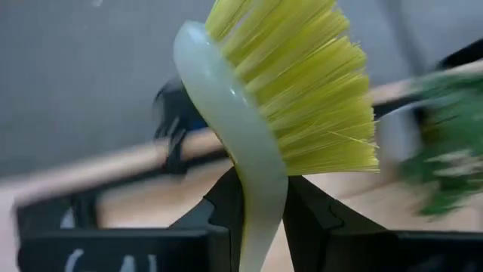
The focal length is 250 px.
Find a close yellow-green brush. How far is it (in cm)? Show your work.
Position in the image: (269, 61)
Endpoints: (221, 140), (367, 95)
Apparent size = √((367 − 221)² + (140 − 95)²) = 153 px
Real size ≈ 5.2 cm
Depth = focal length × real size ÷ apparent size = 250 × 5.2 ÷ 153 = 8.5 cm
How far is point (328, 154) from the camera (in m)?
0.089
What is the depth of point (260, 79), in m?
0.083
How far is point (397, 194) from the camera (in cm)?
33.6
